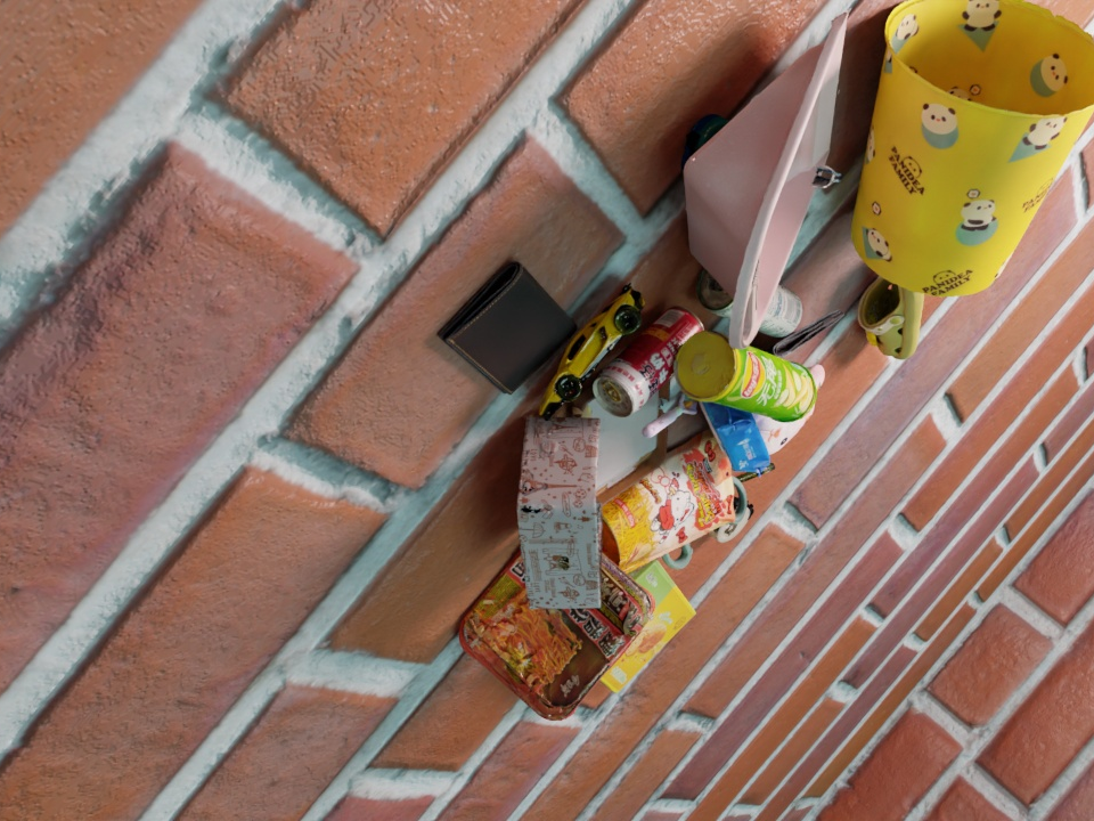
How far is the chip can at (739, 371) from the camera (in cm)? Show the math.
Opposite edges: (676, 359), (817, 394)
Actual span across the view: about 15.5 cm
Span in pixels = sqrt((817 - 676)^2 + (394 - 359)^2) = 145 px
Focal length: about 1050 px
Depth = focal length * actual span / span in pixels = 1050 * 15.5 / 145 = 112.2 cm
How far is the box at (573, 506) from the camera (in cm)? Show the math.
Opposite edges: (594, 404), (571, 608)
Actual span across the view: about 21.7 cm
Span in pixels = sqrt((594 - 571)^2 + (608 - 404)^2) = 205 px
Depth = focal length * actual span / span in pixels = 1050 * 21.7 / 205 = 111.1 cm
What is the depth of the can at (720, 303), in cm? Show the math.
Opposite edges: (695, 293), (802, 315)
Actual span across the view: about 12.0 cm
Span in pixels = sqrt((802 - 695)^2 + (315 - 293)^2) = 109 px
Depth = focal length * actual span / span in pixels = 1050 * 12.0 / 109 = 115.6 cm
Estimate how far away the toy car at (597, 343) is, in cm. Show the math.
Opposite edges: (641, 293), (539, 411)
Actual span across the view: about 15.0 cm
Span in pixels = sqrt((641 - 539)^2 + (411 - 293)^2) = 156 px
Depth = focal length * actual span / span in pixels = 1050 * 15.0 / 156 = 101.0 cm
